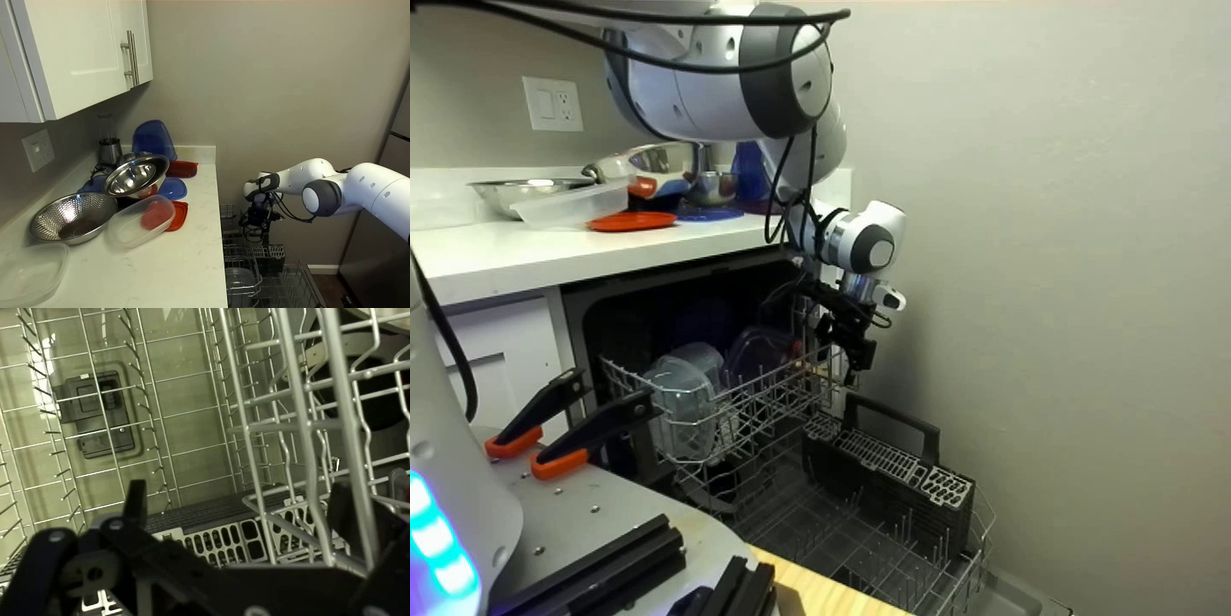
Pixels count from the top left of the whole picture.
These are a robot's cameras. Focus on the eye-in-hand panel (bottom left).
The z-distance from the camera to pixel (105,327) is 57.3 centimeters.
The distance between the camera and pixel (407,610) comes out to 7.5 centimeters.
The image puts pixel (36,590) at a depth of 8.1 centimeters.
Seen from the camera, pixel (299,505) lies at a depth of 47.6 centimeters.
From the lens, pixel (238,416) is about 63.6 centimeters away.
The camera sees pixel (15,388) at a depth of 54.9 centimeters.
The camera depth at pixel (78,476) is 58.1 centimeters.
